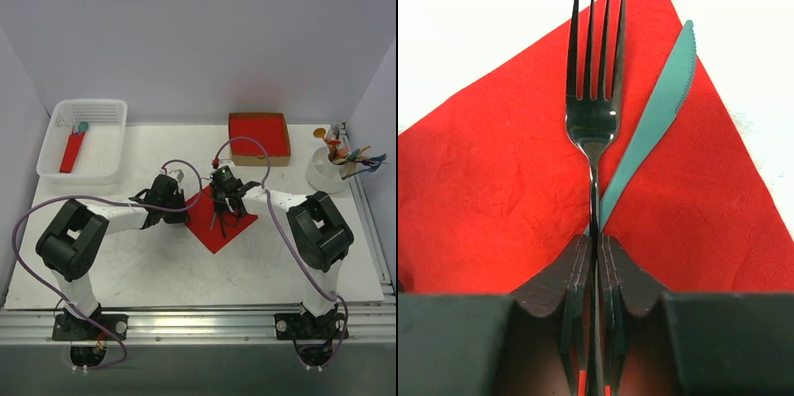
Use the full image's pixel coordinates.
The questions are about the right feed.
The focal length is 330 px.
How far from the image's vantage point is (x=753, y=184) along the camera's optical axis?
0.144m

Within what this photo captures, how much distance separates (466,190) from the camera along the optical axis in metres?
0.158

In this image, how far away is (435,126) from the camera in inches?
6.00

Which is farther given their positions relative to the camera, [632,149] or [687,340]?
[632,149]

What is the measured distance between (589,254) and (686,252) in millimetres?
55

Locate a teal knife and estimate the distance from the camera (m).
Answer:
[650, 132], 0.142 m

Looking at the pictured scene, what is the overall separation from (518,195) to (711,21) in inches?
4.46

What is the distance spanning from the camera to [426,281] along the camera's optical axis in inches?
6.72

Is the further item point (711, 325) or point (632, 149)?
point (632, 149)

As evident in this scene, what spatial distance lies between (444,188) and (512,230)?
0.039 metres

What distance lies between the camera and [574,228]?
0.156m

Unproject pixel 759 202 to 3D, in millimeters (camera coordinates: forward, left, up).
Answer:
(145, -74, -2)

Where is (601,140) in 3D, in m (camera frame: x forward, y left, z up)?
(0.139, -0.002, 0.025)

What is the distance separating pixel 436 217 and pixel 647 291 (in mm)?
124

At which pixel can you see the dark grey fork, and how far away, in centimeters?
[594, 99], 13.7 centimeters

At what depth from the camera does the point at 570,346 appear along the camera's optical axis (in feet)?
0.213

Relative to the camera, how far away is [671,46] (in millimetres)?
136

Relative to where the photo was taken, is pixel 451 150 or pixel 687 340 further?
pixel 451 150

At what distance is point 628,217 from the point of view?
153mm
